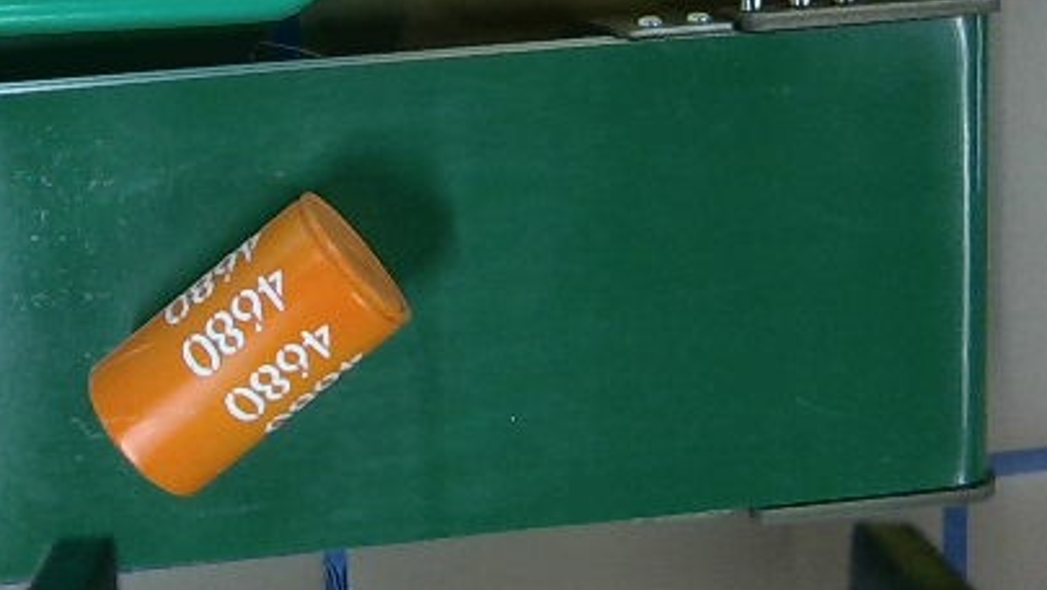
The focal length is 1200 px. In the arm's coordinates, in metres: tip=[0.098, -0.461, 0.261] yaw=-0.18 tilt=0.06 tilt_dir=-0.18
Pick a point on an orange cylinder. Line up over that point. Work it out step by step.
Orange cylinder: at (298, 304)
Going straight down, the gripper lands at: (392, 247)
Error right in the image: about -0.028 m
Error up in the image: about -0.008 m
Image right, in the arm's axes = (cos(yaw), sin(yaw)) = (cos(-0.18), sin(-0.18)) = (0.984, -0.179)
Image up, in the arm's axes = (-sin(yaw), cos(yaw)) = (0.179, 0.984)
Move = error right * image right + error up * image up = -0.028 * (0.984, -0.179) + (-0.008) * (0.179, 0.984) = (-0.029, -0.003) m
Target = tip + move = (0.098, -0.461) + (-0.029, -0.003) = (0.069, -0.464) m
Distance to move = sqrt((-0.029)^2 + (-0.003)^2) = 0.029 m
Lined up already (within 0.02 m)? 0.029 >= 0.02, so no
